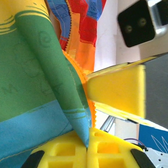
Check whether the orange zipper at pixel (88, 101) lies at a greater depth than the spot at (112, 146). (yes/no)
Yes.

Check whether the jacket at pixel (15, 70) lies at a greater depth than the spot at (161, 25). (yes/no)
No.

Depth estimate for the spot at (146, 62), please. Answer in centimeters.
That's 8.6 centimeters.

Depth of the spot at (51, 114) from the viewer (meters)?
The depth is 0.078 meters.

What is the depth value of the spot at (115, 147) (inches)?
2.7 inches, roughly.

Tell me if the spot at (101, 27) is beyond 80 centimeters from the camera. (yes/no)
No.

